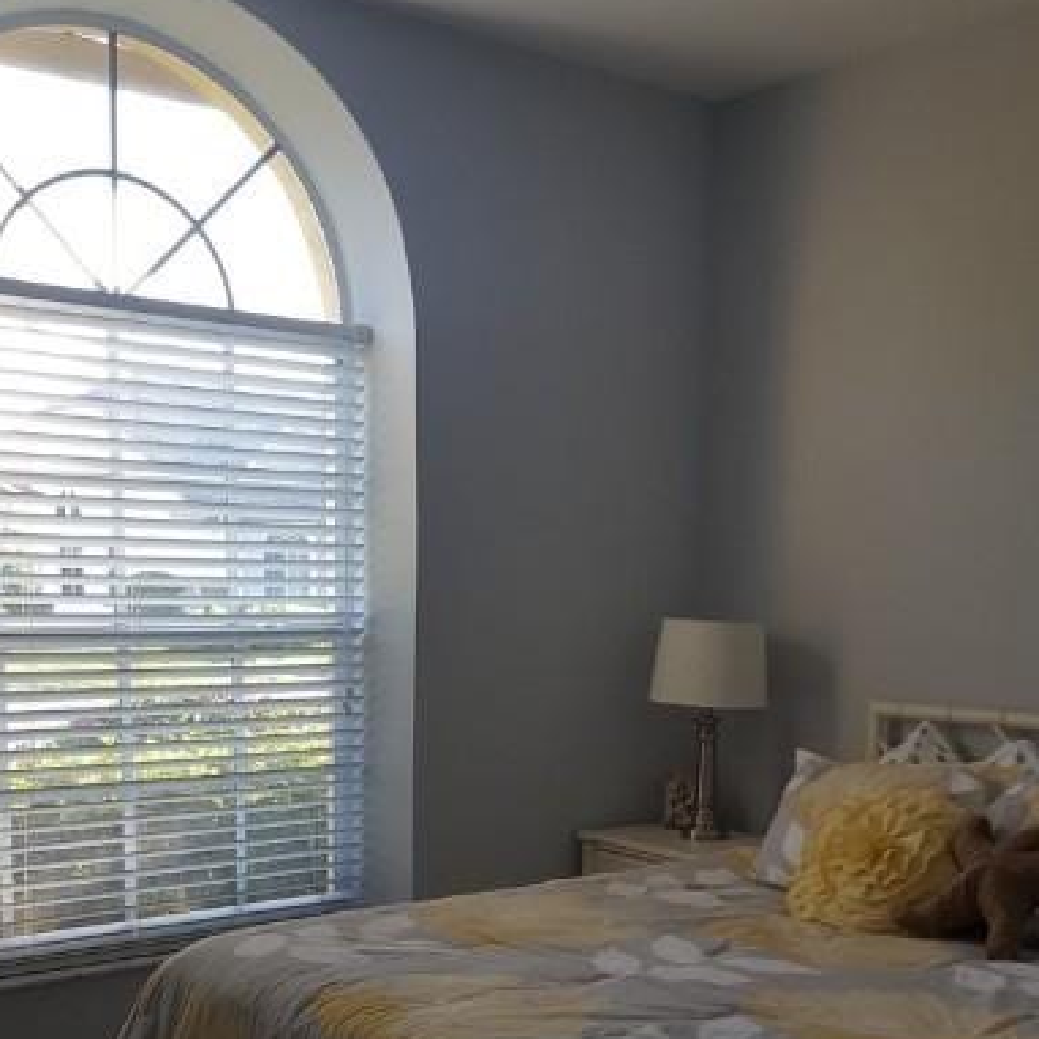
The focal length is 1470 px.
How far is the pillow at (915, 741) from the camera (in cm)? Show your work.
Endpoints: (880, 749), (954, 748)
Actual size ≈ 19.4 cm
Size in the image = √((954 − 880)² + (749 − 748)²) = 74 px
Distance = focal length × actual size / size in the image = 1470 × 19.4 / 74 = 385.4 cm
